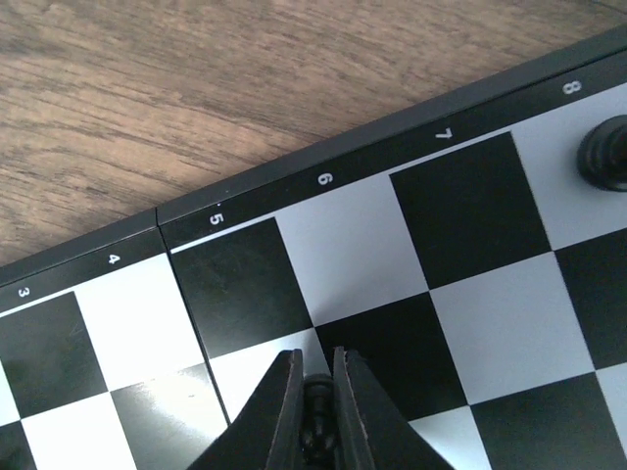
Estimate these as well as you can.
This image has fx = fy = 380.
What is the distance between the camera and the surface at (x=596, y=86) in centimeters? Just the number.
9.1
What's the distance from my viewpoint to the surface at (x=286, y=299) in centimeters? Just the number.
10.3
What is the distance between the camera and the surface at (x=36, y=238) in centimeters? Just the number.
13.1
